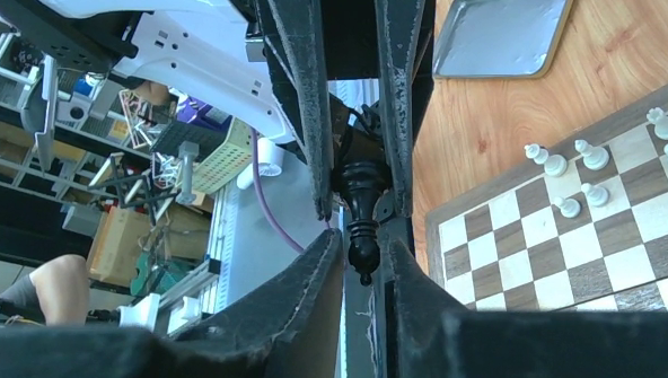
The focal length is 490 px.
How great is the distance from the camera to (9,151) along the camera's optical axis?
167.44 inches

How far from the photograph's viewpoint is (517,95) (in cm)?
50.8

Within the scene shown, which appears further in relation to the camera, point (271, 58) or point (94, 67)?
point (94, 67)

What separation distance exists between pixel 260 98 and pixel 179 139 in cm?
61.4

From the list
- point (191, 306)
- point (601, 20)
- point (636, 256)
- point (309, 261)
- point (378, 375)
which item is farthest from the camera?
point (191, 306)

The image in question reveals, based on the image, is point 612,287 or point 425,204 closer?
point 612,287

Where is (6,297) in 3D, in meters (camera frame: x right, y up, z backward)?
(-0.691, -0.230, -1.094)

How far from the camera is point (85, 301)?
1.069m

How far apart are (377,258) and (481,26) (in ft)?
1.740

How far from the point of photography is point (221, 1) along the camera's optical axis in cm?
32.5

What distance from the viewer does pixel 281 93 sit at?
196mm

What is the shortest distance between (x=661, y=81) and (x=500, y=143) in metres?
0.163

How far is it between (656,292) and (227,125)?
33.83 inches

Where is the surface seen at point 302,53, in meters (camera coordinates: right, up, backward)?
(-0.009, 0.041, -0.146)

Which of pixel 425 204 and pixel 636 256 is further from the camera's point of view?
pixel 425 204

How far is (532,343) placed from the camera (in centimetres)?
3.3

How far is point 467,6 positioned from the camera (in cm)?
62.8

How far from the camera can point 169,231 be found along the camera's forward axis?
313.3 centimetres

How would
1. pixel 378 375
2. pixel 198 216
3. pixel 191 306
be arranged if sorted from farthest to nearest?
pixel 198 216 > pixel 191 306 > pixel 378 375

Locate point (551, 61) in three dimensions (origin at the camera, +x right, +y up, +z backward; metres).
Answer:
(0.227, 0.133, -0.483)

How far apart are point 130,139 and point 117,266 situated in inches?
47.28

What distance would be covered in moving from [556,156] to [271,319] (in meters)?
0.385

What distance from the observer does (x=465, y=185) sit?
526 millimetres
